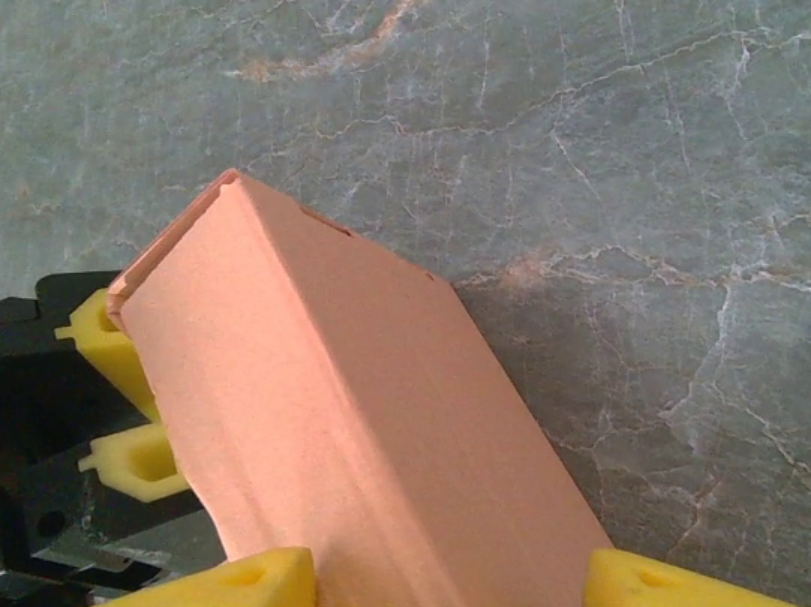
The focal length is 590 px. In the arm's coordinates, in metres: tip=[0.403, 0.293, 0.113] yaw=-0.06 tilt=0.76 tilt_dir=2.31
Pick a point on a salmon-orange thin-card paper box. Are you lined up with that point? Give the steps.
Salmon-orange thin-card paper box: pixel (348, 423)
Spot straight below the gripper: (452, 575)
Offset right in the image ≈ -0.013 m
Offset up in the image ≈ 0.024 m
Image right, in the arm's axes = (cos(yaw), sin(yaw)) = (cos(-0.06), sin(-0.06)) = (0.998, -0.060)
Image up, in the arm's axes = (-sin(yaw), cos(yaw)) = (0.060, 0.998)
Move = offset right · image right + offset up · image up = -0.013 · (0.998, -0.060) + 0.024 · (0.060, 0.998) = (-0.012, 0.025) m
Goal = tip + move = (0.403, 0.293) + (-0.012, 0.025) = (0.391, 0.318) m
Distance to move = √((-0.012)² + 0.025²) = 0.028 m
Lined up (within 0.02 m)? 0.028 ≥ 0.02, so no
